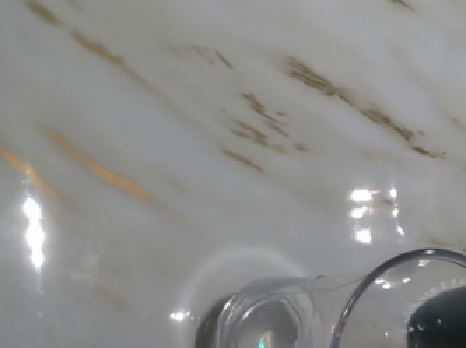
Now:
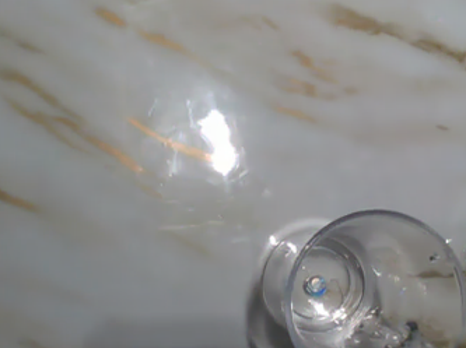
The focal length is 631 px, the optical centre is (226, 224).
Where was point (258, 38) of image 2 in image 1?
[208, 72]
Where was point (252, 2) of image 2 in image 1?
[206, 33]
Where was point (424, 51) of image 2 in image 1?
[374, 121]
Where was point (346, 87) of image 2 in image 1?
[296, 142]
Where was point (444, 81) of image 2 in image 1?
[391, 155]
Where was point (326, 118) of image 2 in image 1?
[274, 171]
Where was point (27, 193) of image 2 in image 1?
out of view
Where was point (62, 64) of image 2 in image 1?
out of view
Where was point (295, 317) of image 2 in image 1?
out of view
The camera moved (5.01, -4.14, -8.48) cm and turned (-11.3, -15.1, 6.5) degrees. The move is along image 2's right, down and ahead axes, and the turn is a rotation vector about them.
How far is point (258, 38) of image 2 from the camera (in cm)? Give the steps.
Same point in image 1: (208, 72)
Lens distortion: small
Corrected for the turn = (208, 72) rotated by (11.3, 15.1, -6.5) degrees = (355, -81)
Shift in y = -81 − 38 = -119 px
Pixels from centre = -81 − 224 = -305 px
Depth = (focal length × move down − pixels from centre × move ahead) / shift = (631 × (-4.14) − (-305) × (-8.48)) / (-119) = (-2612.34 − 2586.4) / (-119) = -5198.74 / (-119) = 43.7 cm
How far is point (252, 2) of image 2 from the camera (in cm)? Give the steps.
Same point in image 1: (206, 33)
Lens distortion: small
Corrected for the turn = (206, 33) rotated by (11.3, 15.1, -6.5) degrees = (349, -126)
Shift in y = -126 − 2 = -128 px
Pixels from centre = -126 − 224 = -350 px
Depth = (focal length × move down − pixels from centre × move ahead) / shift = (631 × (-4.14) − (-350) × (-8.48)) / (-128) = (-2612.34 − 2968) / (-128) = -5580.34 / (-128) = 43.6 cm
